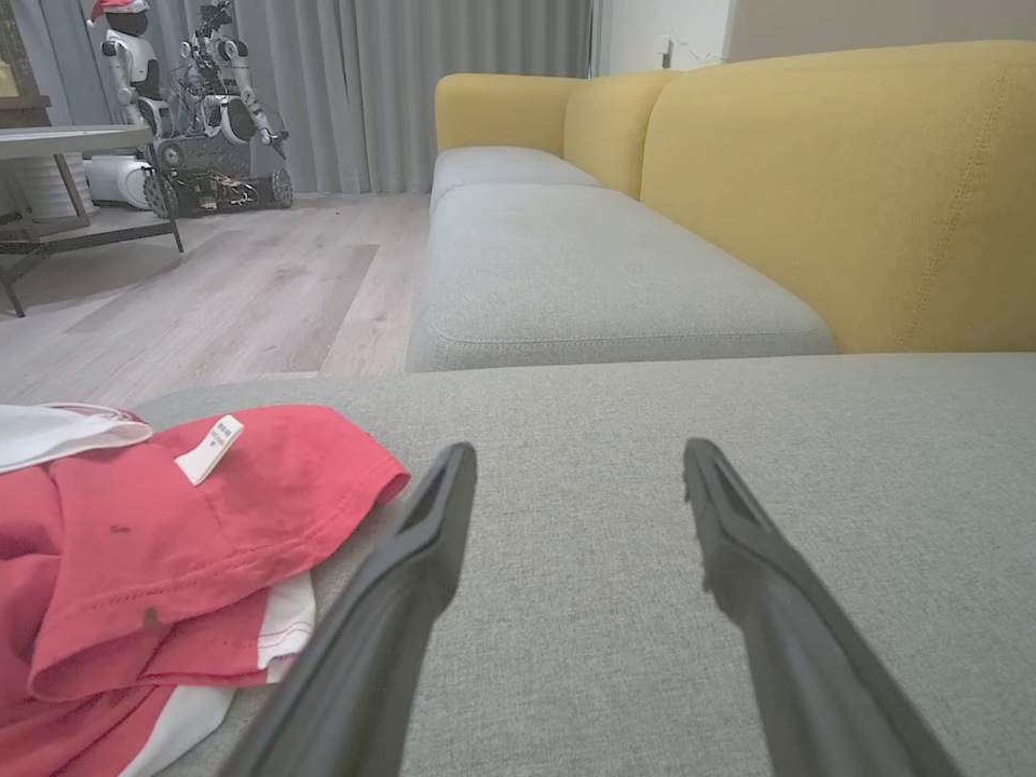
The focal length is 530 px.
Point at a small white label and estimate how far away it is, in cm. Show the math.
Location: (200, 460)
Edge pixels: (185, 473), (241, 423)
Size in the image = √((241 − 185)² + (473 − 423)²) = 75 px
Physical size ≈ 3.1 cm
Depth = focal length × physical size / size in the image = 530 × 3.1 / 75 = 21.9 cm
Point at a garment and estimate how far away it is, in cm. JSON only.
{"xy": [84, 595], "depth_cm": 17.0}
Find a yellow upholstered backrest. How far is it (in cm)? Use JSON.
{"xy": [914, 176], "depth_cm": 61.9}
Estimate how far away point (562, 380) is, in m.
0.443
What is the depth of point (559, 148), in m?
2.616
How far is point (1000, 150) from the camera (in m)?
0.555
